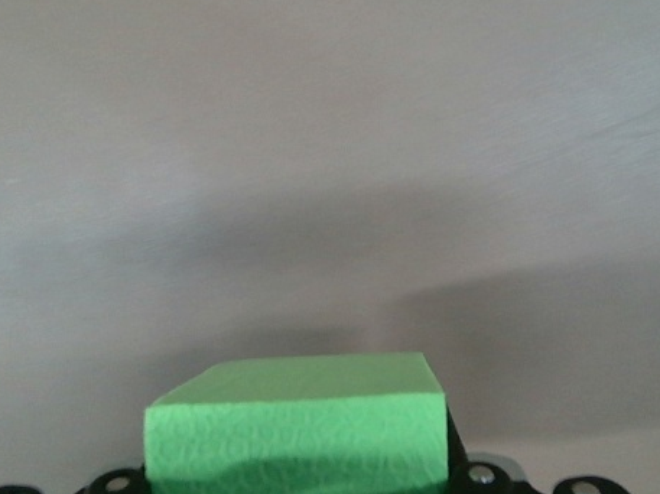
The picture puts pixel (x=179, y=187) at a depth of 0.25 metres.
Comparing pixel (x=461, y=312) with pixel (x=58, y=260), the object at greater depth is pixel (x=58, y=260).
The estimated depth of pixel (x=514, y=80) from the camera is 0.21 metres.
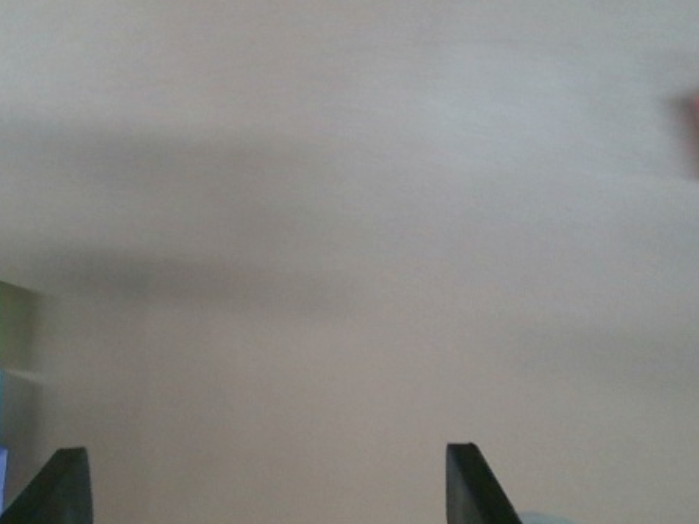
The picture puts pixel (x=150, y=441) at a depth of 0.44 metres.
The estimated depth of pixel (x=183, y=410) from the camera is 0.43 metres.
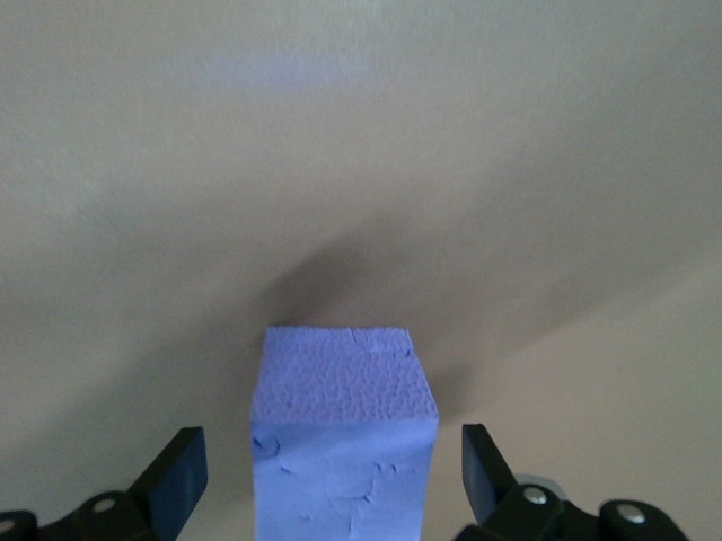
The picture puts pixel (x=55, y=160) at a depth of 0.15 metres.
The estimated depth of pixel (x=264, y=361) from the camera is 0.16 metres.
